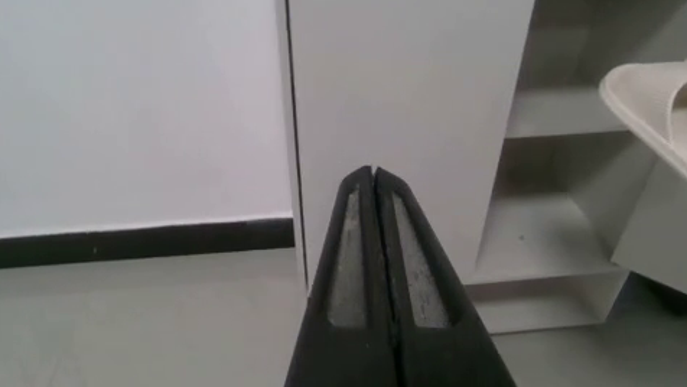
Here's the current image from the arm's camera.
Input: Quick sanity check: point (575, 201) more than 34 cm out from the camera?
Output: Yes.
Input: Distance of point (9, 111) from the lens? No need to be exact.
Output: 68 cm.
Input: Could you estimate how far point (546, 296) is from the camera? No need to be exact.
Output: 80 cm.
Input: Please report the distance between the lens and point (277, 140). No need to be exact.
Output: 75 cm.
